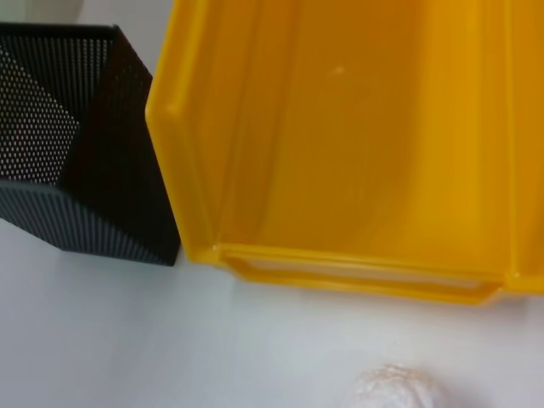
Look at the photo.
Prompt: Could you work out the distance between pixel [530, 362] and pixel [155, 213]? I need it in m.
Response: Approx. 0.186 m.

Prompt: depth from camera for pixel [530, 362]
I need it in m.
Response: Approx. 0.231 m.

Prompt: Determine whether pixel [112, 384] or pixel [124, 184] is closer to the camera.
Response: Pixel [124, 184].

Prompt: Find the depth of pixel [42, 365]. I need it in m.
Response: Approx. 0.274 m.

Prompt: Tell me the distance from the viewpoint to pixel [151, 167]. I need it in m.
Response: Approx. 0.244 m.

